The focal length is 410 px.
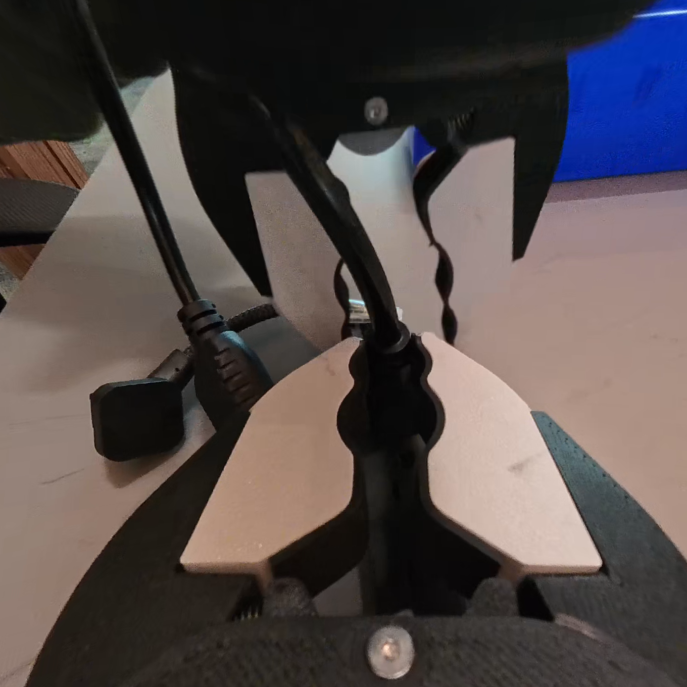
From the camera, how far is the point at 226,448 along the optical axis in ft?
0.284

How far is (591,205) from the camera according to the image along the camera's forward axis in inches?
11.18

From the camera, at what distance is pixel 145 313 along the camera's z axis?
27.3 cm

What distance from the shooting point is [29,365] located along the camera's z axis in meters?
0.257

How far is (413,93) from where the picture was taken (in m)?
0.096

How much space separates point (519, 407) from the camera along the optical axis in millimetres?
91

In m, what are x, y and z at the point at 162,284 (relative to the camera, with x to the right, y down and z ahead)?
(-0.117, -0.038, 0.290)

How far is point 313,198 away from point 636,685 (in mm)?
106

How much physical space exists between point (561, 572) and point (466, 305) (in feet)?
0.328

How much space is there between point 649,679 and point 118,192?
436 mm

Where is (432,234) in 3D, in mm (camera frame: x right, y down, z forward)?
(29, -34, 127)

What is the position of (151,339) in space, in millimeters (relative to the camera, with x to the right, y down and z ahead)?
(-111, -1, 258)

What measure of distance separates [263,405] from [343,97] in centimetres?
7.3

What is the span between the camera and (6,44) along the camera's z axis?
0.173 metres

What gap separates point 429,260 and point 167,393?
174 millimetres

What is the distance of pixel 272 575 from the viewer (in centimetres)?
6.2

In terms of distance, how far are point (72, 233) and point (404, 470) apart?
31.8 cm

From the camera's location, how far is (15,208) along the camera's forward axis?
0.398 meters
